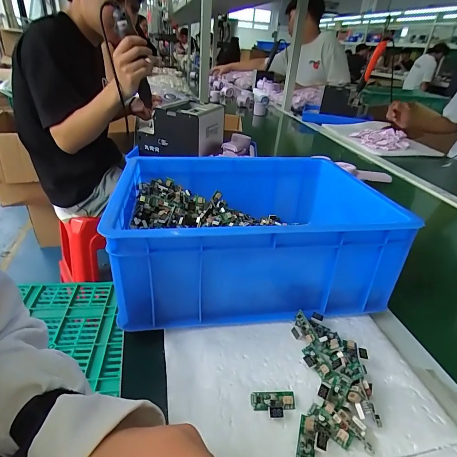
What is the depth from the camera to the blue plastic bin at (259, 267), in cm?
44.1
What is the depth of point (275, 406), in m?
0.273
